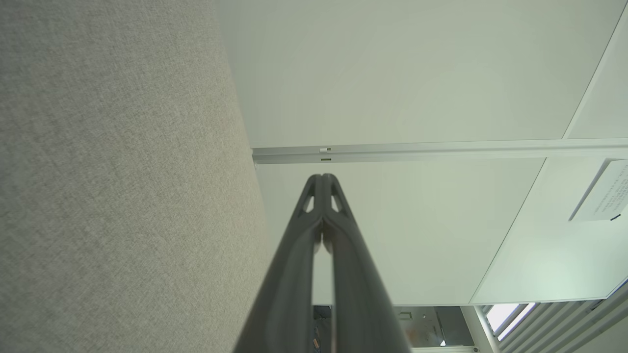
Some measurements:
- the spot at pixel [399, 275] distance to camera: 1.05 m.
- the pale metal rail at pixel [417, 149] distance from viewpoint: 0.74 m.
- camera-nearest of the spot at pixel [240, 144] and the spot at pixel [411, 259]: The spot at pixel [240, 144].
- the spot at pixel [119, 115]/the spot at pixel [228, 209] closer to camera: The spot at pixel [119, 115].
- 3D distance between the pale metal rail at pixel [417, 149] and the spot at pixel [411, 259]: 0.52 m.
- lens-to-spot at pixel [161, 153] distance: 0.20 m.
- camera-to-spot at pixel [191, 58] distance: 0.24 m.
